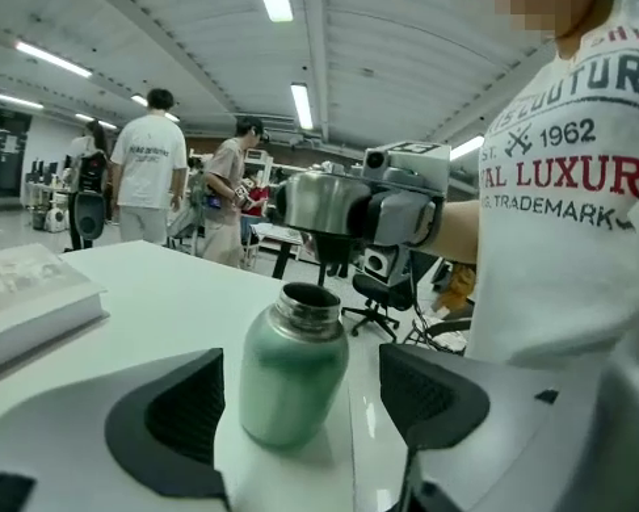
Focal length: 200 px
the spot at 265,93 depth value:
274.0 centimetres
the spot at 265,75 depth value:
223.6 centimetres
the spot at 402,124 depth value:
295.2 centimetres
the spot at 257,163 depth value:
376.5 centimetres
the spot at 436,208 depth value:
16.5 centimetres
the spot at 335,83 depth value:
227.0 centimetres
